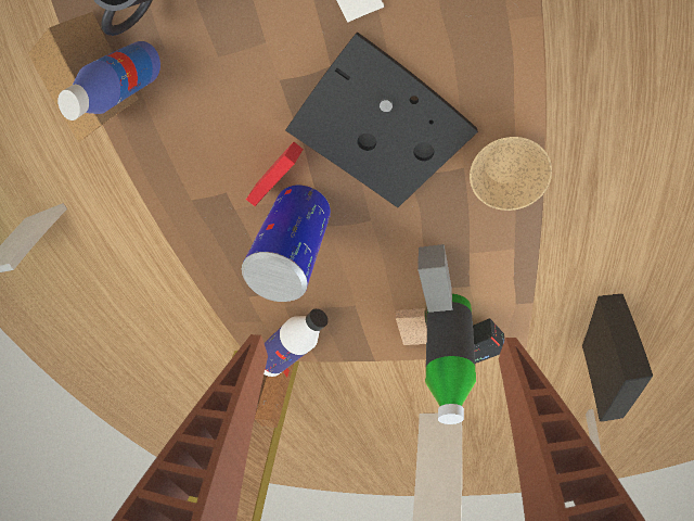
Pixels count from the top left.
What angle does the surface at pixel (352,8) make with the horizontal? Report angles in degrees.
0°
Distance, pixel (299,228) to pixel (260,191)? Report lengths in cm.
6.8 centimetres
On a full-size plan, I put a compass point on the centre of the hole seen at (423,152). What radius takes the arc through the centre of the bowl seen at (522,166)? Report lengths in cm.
8.8 centimetres
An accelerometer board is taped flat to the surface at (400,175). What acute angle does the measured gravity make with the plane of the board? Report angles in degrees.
90°
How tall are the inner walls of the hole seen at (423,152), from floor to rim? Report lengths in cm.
0.7 centimetres
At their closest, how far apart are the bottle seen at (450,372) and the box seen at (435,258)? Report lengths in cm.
1.1 centimetres
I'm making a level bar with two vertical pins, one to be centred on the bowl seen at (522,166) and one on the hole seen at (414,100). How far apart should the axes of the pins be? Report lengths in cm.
11.8 centimetres
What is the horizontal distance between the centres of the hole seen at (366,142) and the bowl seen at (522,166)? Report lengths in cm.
14.5 centimetres
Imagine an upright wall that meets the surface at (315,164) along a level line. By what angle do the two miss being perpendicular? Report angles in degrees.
0°
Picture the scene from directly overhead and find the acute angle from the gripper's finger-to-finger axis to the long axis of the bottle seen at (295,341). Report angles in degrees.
52°
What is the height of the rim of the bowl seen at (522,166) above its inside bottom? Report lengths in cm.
2.5 centimetres
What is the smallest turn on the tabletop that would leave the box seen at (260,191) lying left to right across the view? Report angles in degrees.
49°
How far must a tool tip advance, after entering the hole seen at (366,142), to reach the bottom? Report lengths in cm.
0.9 centimetres
